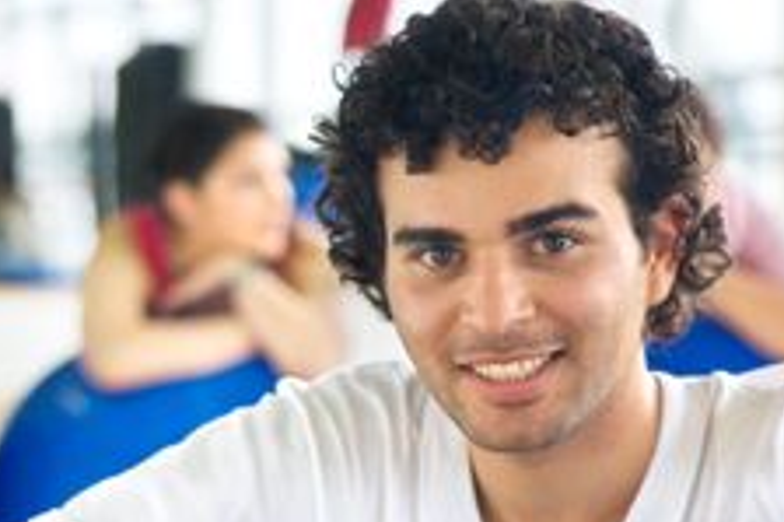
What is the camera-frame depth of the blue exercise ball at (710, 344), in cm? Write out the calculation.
Opposite edges: (648, 361), (771, 356)
Physical size parallel to the image plane ≈ 16.4 cm
Size in pixels = √((771 - 648)² + (361 - 356)²) = 123 px
Focal length ≈ 2390 px
Depth = focal length × physical size / size in pixels = 2390 × 16.4 / 123 = 318.7 cm
